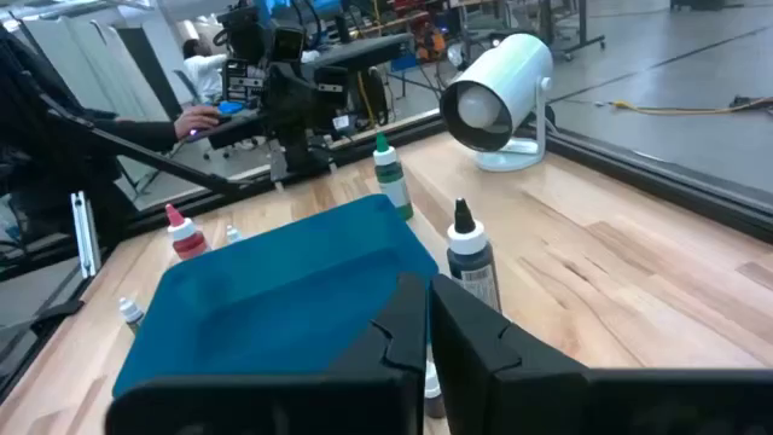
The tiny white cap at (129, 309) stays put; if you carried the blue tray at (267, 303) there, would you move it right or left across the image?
left
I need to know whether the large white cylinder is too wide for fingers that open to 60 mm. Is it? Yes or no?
yes
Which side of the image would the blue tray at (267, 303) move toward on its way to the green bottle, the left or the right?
right
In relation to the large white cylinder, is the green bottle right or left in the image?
left
